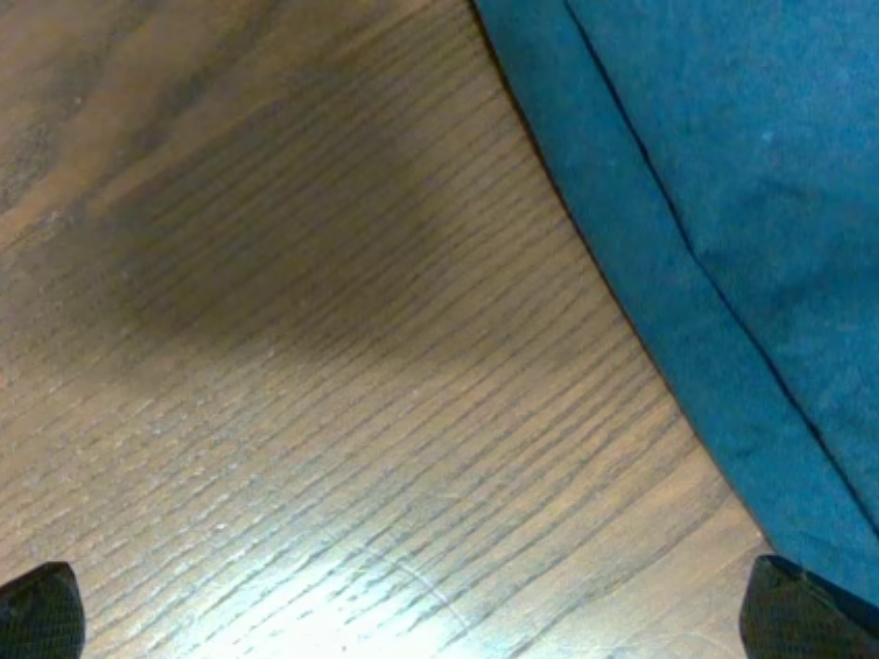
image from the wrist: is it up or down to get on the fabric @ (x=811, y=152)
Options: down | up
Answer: up
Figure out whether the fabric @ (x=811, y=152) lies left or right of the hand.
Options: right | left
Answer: right
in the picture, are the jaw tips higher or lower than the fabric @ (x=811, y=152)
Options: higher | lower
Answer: lower
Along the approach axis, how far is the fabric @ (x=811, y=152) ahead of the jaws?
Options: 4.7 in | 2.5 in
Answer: 4.7 in
